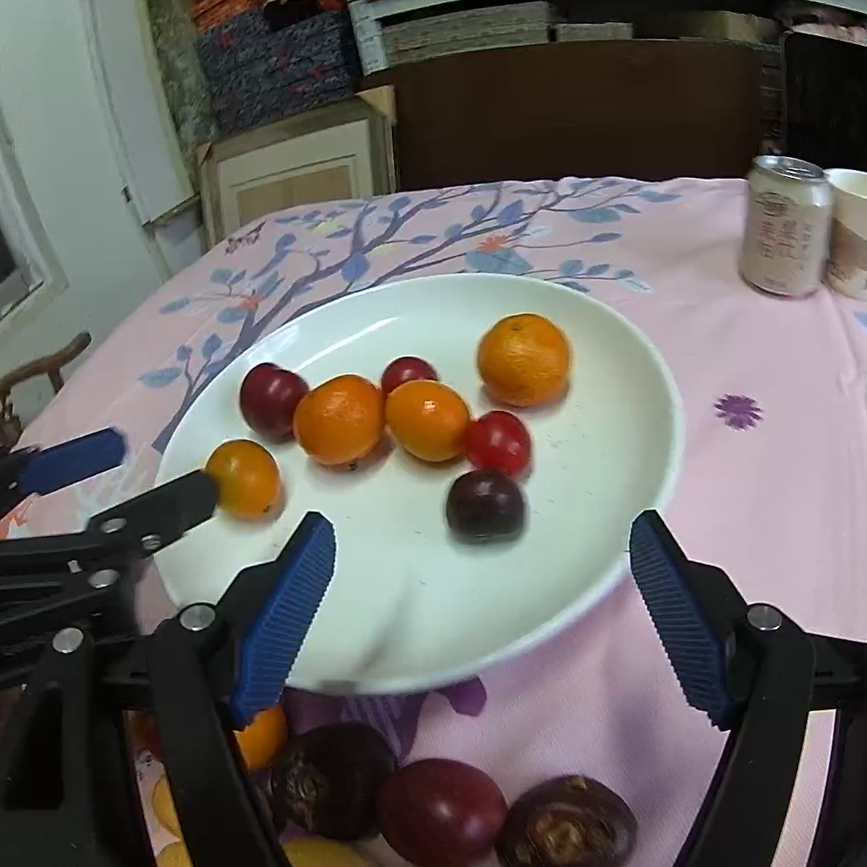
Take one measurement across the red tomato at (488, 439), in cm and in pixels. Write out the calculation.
Physical size ≈ 2.8 cm
Edges: (465, 434), (530, 448)
Apparent size = √((530 − 465)² + (448 − 434)²) = 66 px
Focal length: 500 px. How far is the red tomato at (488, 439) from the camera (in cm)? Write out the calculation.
Depth = focal length × physical size ÷ apparent size = 500 × 2.8 ÷ 66 = 21.2 cm
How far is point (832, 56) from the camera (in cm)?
58.3
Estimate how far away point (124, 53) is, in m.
0.843
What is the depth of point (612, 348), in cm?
24.5
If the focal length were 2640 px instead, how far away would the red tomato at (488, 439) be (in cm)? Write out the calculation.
Depth = focal length × physical size ÷ apparent size = 2640 × 2.8 ÷ 66 = 112.0 cm
